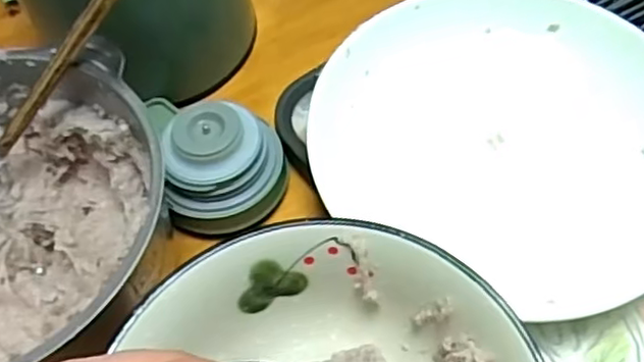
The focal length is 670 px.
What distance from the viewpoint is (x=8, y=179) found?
14.95 inches

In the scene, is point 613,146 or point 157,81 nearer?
point 613,146

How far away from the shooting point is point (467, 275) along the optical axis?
288 millimetres

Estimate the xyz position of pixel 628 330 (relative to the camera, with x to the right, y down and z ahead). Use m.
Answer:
(0.156, 0.076, 0.335)

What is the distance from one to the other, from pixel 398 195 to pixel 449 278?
81mm

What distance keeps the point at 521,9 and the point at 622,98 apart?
0.287ft

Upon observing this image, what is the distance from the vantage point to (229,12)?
1.470 feet

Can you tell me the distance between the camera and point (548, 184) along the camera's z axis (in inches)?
14.54

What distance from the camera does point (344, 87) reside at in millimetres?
399

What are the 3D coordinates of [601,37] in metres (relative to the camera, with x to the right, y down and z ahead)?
(0.171, -0.088, 0.398)

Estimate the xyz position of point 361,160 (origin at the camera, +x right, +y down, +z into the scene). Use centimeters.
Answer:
(2.2, -1.1, 37.0)

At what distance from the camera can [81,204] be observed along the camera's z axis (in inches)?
15.45

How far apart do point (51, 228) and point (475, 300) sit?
0.757ft

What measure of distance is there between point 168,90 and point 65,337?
21.1cm

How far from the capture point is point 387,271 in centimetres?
31.1

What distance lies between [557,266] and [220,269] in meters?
0.168

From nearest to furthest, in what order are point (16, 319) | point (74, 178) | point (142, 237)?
1. point (142, 237)
2. point (16, 319)
3. point (74, 178)

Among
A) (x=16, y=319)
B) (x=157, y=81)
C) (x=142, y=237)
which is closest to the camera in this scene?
(x=142, y=237)

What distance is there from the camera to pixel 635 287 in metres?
0.317

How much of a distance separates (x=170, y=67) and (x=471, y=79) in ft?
0.631

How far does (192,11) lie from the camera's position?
1.401ft

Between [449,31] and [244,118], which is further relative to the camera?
[449,31]

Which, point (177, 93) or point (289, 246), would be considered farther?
point (177, 93)
